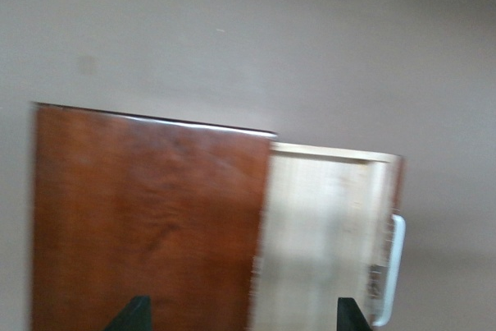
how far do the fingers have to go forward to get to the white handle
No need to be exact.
24 cm
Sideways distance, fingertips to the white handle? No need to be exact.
Right 18 cm
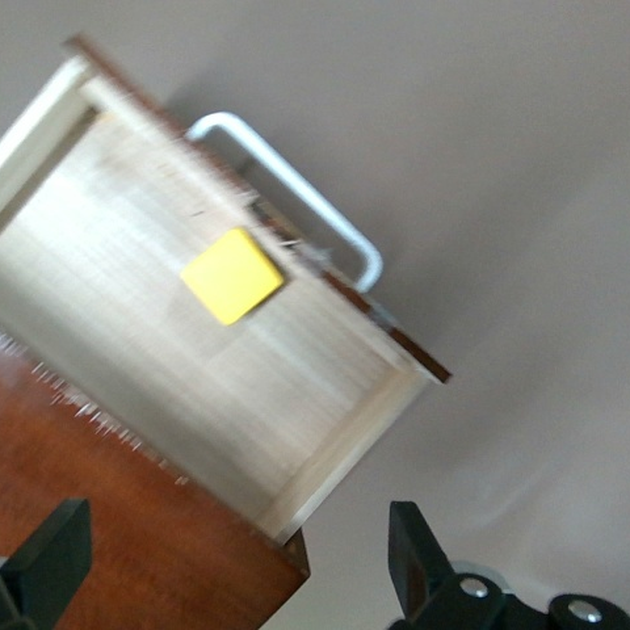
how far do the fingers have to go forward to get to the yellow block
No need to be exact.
21 cm
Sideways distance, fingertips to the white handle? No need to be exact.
Right 9 cm
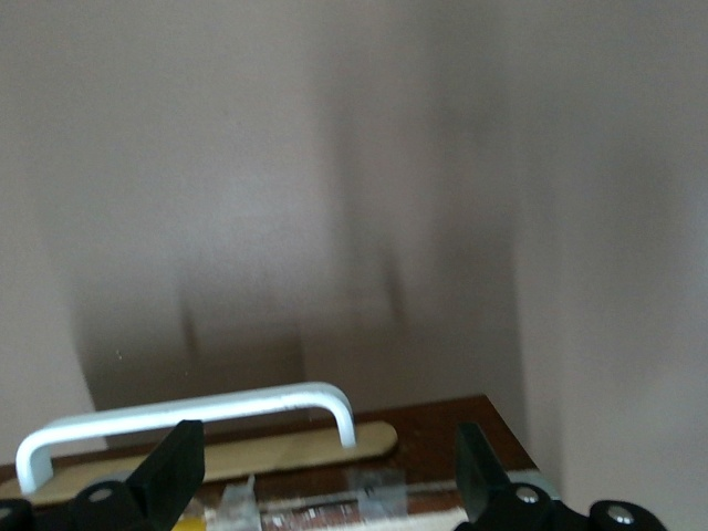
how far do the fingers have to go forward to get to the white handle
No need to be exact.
4 cm
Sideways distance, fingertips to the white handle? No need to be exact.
Left 15 cm
